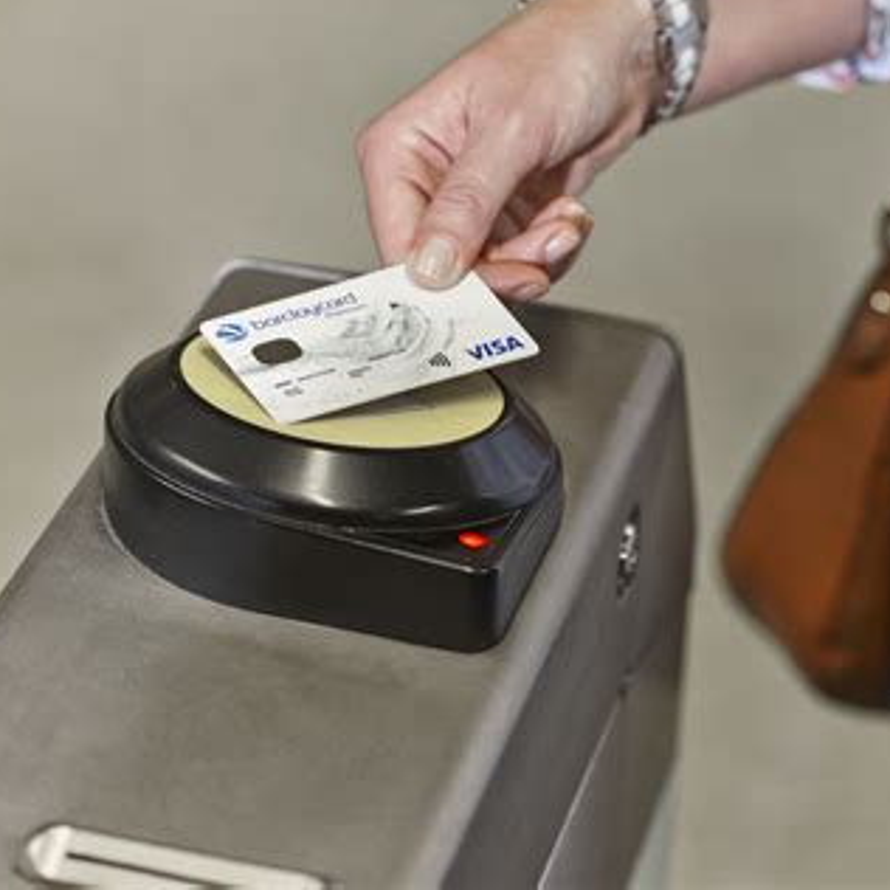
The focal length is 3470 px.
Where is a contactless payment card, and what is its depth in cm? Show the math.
Pixel: (364, 342)
Endpoints: (223, 359), (519, 325)
Span in pixels = sqrt((519 - 223)**2 + (359 - 325)**2) = 298 px
True span ~ 8.1 cm
Depth = focal length * true span / span in pixels = 3470 * 8.1 / 298 = 94.3 cm
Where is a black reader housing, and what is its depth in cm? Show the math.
Pixel: (333, 516)
Endpoints: (102, 471), (542, 550)
Span in pixels = sqrt((542 - 102)**2 + (550 - 471)**2) = 447 px
True span ~ 11.5 cm
Depth = focal length * true span / span in pixels = 3470 * 11.5 / 447 = 89.3 cm
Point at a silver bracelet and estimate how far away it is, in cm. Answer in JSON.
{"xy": [668, 15], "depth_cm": 113.2}
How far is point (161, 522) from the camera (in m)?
0.904
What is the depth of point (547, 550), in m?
0.935
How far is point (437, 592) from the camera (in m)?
0.890
